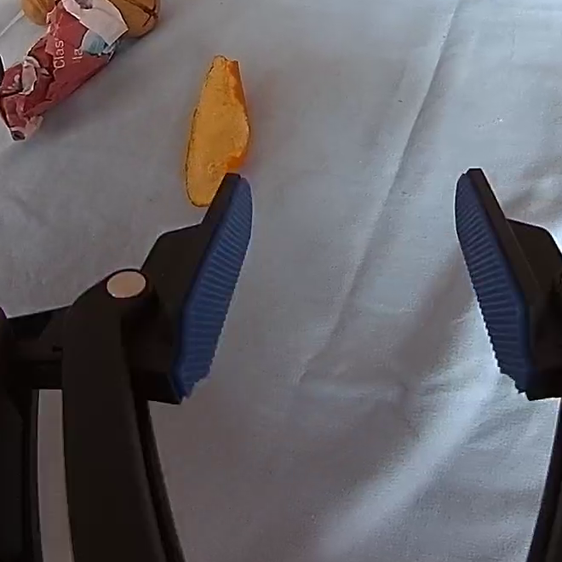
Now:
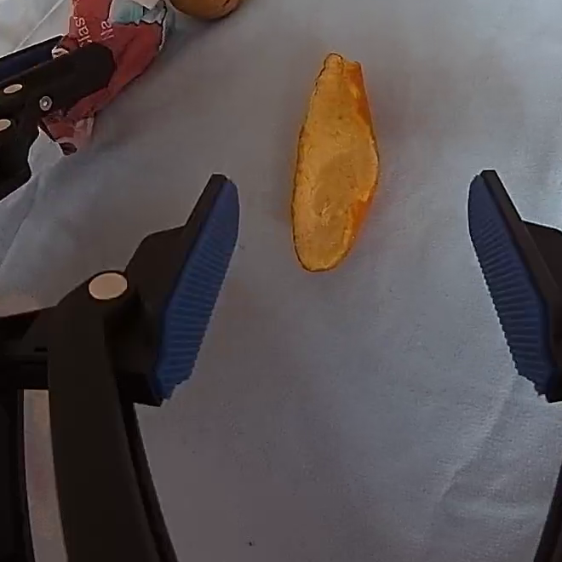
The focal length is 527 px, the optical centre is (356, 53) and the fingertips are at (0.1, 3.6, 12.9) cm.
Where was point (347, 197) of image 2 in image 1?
[225, 156]
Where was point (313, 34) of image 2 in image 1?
[208, 46]
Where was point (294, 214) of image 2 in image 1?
[187, 169]
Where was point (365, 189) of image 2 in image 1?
[238, 150]
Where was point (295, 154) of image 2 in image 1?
[190, 128]
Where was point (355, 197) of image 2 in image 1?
[230, 154]
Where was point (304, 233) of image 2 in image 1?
[193, 180]
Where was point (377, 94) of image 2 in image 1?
[250, 84]
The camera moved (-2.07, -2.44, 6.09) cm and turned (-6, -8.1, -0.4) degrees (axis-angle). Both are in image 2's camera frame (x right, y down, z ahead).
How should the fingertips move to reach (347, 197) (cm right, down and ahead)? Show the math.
Match in image 1: (225, 156)
Lens distortion: small
Corrected for the turn = (225, 156) rotated by (6, 8.1, 0.4) degrees = (303, 97)
Disparity in y = 97 - 197 = -100 px
Pixels from centre = 97 - 53 = 44 px
Depth = (focal length * move down - pixels from centre * move ahead) / disparity = (527 * (-2.44) - 44 * 6.09) / (-100) = (-1285.88 - 267.96) / (-100) = -1553.84 / (-100) = 15.5 cm
Right of the camera = (x - centre x) * depth / focal length = (347 - 356) * 15.5 / 527 = -0.3 cm
Down from the camera = (y - centre y) * depth / focal length = (197 - 53) * 15.5 / 527 = 4.2 cm
From the fingertips = (right, down, depth) - fingertips = (-0.3, 4.2, 15.5) - (0.1, 3.6, 12.9) = (-0.4, 0.6, 2.6) cm
Between the fingers? no
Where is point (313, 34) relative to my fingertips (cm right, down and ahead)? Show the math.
Match in image 1: (208, 46)
Lens distortion: small
Corrected for the turn = (208, 46) rotated by (6, 8.1, 0.4) degrees = (285, -9)
Disparity in y = -9 - 34 = -43 px
Pixels from centre = -9 - 53 = -62 px
Depth = (focal length * move down - pixels from centre * move ahead) / disparity = (527 * (-2.44) - (-62) * 6.09) / (-43) = (-1285.88 - (-377.58)) / (-43) = -908.3 / (-43) = 21.1 cm
Right of the camera = (x - centre x) * depth / focal length = (313 - 356) * 21.1 / 527 = -1.7 cm
Down from the camera = (y - centre y) * depth / focal length = (34 - 53) * 21.1 / 527 = -0.8 cm
From the fingertips = (right, down, depth) - fingertips = (-1.7, -0.8, 21.1) - (0.1, 3.6, 12.9) = (-1.8, -4.4, 8.2) cm
Between the fingers? no
